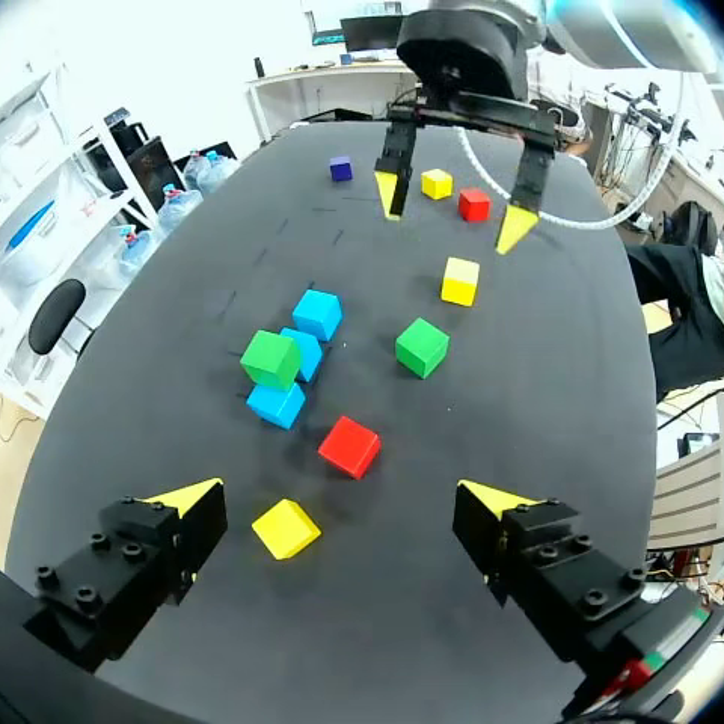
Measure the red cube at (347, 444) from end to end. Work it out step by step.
Real span ≈ 3.3 cm
Edge pixels: (329, 433), (371, 460)
Span in the image = √((371 - 329)² + (460 - 433)²) = 50 px
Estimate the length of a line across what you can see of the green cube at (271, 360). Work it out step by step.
Real span ≈ 4.0 cm
Edge pixels: (244, 351), (297, 369)
Span in the image = √((297 - 244)² + (369 - 351)²) = 56 px
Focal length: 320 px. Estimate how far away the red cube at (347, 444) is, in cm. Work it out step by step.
Depth = focal length · real span / span in the image = 320 · 3.3 / 50 = 21.1 cm
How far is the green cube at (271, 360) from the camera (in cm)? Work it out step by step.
Depth = focal length · real span / span in the image = 320 · 4.0 / 56 = 22.9 cm
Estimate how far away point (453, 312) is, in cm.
27.6
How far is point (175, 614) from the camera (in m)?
0.178
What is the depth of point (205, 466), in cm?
24.2
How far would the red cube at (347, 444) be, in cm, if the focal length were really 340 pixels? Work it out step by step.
Depth = focal length · real span / span in the image = 340 · 3.3 / 50 = 22.4 cm
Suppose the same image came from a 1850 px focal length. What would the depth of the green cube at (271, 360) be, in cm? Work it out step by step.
Depth = focal length · real span / span in the image = 1850 · 4.0 / 56 = 132.1 cm
